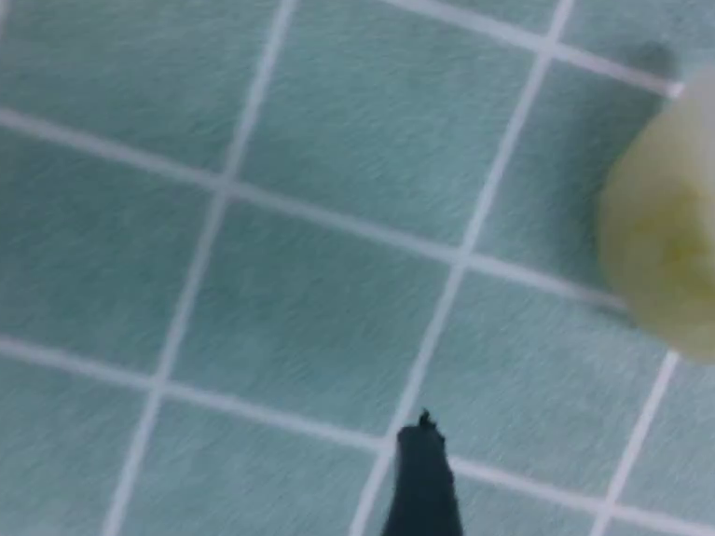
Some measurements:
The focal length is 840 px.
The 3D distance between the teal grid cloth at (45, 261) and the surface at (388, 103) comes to 74 mm.
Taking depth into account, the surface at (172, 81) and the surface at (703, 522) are 145 mm apart.
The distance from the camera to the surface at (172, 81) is 160 mm.
